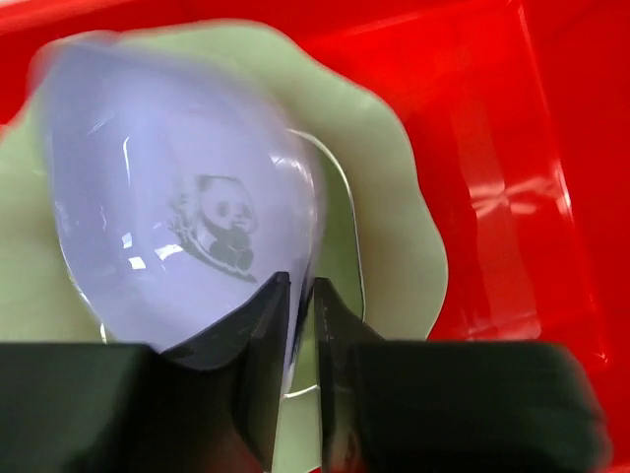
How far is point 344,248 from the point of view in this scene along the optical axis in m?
0.201

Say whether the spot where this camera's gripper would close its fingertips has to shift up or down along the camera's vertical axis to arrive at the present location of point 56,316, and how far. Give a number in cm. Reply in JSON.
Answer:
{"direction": "down", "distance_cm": 2.2}

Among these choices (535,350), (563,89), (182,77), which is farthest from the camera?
(563,89)

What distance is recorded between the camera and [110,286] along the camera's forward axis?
18.1cm

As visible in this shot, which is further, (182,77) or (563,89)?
(563,89)

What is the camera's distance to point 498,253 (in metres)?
0.251

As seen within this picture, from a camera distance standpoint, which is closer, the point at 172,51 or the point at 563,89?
the point at 172,51

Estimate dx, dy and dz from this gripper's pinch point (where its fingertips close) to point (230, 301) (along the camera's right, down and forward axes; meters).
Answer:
(-0.032, 0.011, 0.025)

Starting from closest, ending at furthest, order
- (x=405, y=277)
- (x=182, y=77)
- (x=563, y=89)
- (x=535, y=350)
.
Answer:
(x=535, y=350)
(x=182, y=77)
(x=405, y=277)
(x=563, y=89)

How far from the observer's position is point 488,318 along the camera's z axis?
0.826ft

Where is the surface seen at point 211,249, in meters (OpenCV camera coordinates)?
(-0.047, 0.004, 0.175)

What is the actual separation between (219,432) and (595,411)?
5.6cm

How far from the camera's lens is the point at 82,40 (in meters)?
0.179

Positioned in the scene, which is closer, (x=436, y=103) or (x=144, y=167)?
(x=144, y=167)

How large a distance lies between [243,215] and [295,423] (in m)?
0.111

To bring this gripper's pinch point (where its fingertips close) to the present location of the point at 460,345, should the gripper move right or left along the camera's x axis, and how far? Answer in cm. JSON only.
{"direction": "right", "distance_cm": 1.9}

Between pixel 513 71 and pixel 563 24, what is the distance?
0.112 ft

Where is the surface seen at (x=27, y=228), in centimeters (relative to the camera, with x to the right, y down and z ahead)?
(-14.2, -0.6, 18.8)

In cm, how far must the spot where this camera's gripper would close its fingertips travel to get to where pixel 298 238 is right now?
2.4

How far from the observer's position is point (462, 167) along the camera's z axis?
0.248 meters

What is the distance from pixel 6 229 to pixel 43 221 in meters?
0.015

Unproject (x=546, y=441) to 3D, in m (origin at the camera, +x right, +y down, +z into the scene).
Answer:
(0.018, 0.016, 0.029)

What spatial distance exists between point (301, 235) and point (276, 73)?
3.23 inches

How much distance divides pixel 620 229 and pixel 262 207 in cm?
20.6

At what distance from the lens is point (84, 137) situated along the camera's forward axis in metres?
0.175

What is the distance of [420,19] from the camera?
243 millimetres

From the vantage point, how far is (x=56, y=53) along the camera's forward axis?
0.178m
